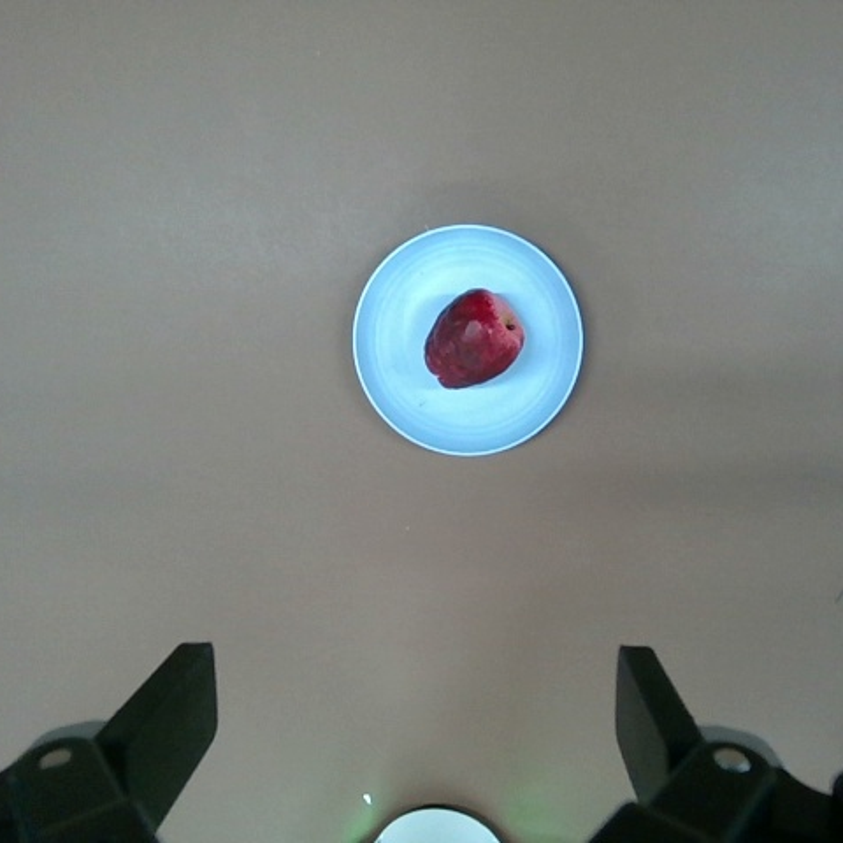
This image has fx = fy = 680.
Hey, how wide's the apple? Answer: 82 millimeters
